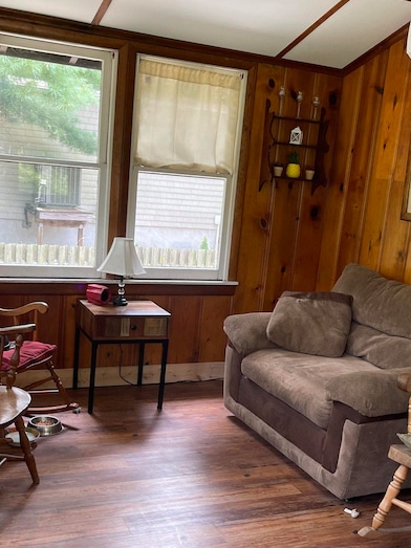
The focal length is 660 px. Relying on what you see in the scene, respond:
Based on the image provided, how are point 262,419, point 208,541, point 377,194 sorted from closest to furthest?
point 208,541 < point 262,419 < point 377,194

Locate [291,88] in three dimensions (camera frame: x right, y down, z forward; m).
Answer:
(0.61, -1.29, 4.67)

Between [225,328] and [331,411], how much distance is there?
41.6 inches

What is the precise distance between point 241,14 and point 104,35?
855mm

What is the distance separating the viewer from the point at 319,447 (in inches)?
125

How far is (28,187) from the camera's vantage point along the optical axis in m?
4.21

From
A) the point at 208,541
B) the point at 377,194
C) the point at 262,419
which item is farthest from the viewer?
the point at 377,194

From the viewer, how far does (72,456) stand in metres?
3.35

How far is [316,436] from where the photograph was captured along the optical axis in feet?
10.5

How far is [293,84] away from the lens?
4.67 meters

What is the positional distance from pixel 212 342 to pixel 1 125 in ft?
6.62

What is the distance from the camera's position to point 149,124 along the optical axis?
4386 mm

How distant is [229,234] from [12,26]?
1.88m

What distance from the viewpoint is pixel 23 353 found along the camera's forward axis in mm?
3517

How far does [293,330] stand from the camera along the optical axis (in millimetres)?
3870

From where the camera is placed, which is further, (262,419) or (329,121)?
(329,121)

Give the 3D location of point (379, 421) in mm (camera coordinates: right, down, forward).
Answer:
(795, 677, 2975)

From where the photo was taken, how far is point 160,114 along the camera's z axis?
4402 millimetres

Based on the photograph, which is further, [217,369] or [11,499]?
[217,369]

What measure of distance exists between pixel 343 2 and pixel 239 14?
61 centimetres

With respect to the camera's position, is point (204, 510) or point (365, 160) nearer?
point (204, 510)

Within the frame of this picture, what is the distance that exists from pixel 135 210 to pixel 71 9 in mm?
1255

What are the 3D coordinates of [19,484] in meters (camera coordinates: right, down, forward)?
(-0.86, 0.97, 3.03)
